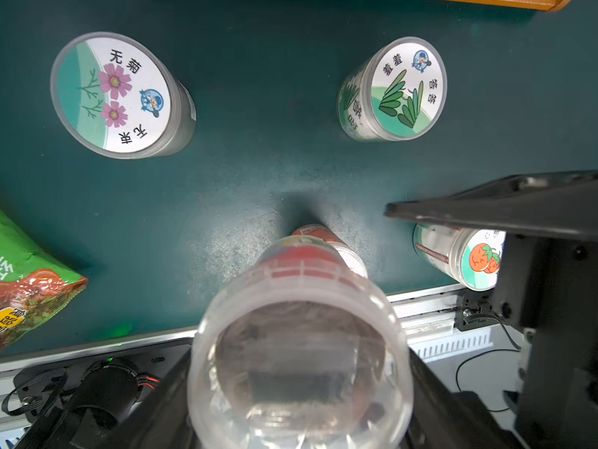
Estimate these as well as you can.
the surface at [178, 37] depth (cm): 25.6
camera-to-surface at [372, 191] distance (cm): 34.0
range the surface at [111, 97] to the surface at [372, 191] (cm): 28.9
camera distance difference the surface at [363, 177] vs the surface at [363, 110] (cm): 8.9
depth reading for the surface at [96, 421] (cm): 27.9
